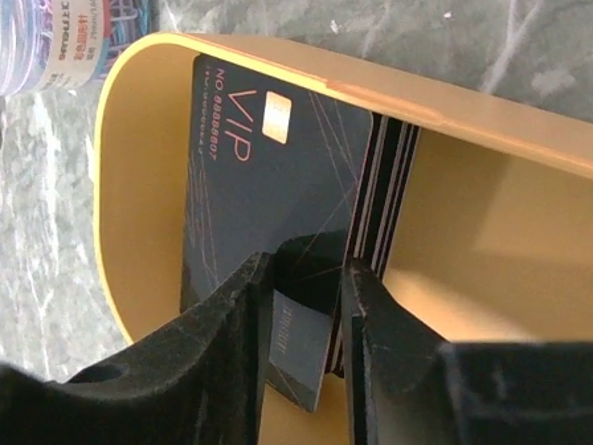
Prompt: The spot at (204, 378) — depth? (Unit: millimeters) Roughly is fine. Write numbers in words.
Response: seventy-seven millimetres

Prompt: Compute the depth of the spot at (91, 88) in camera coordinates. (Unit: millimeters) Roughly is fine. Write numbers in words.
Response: two hundred fifty millimetres

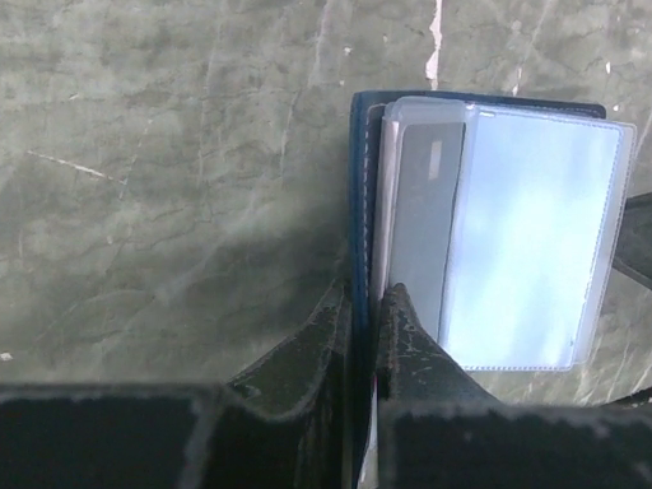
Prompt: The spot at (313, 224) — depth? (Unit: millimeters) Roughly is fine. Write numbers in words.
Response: one hundred seventy-three millimetres

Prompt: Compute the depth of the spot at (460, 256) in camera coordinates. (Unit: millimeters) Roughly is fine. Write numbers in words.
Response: one hundred eighty-six millimetres

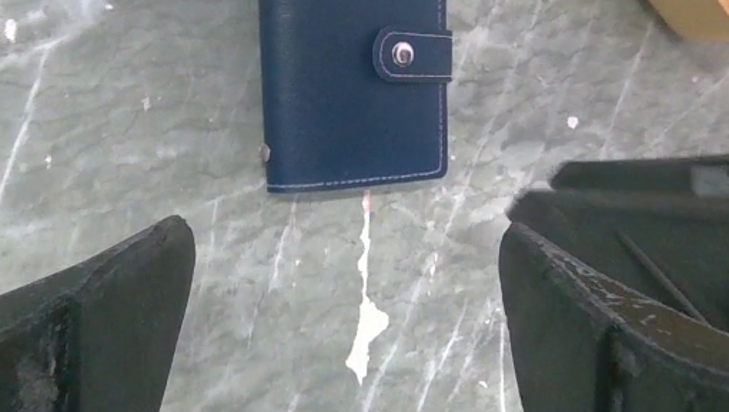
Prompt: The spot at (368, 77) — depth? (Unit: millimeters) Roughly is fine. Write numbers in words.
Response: two hundred thirty-eight millimetres

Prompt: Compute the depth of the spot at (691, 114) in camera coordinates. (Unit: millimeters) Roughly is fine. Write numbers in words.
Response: three hundred fifty-five millimetres

